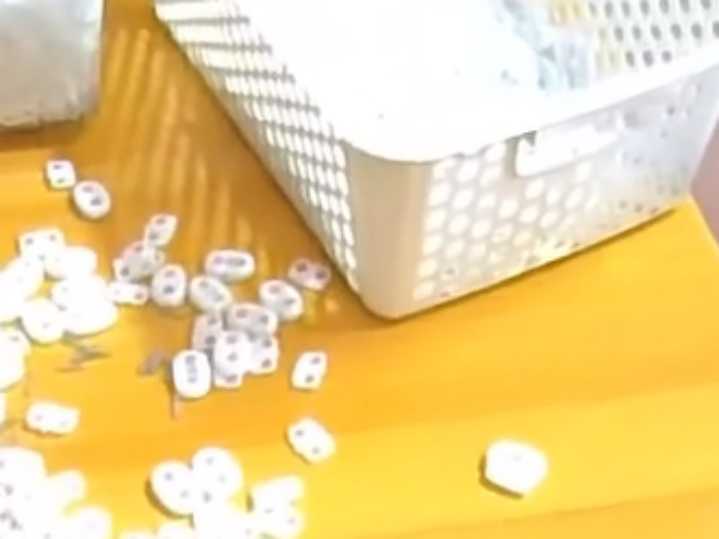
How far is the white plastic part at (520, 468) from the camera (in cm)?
48.9
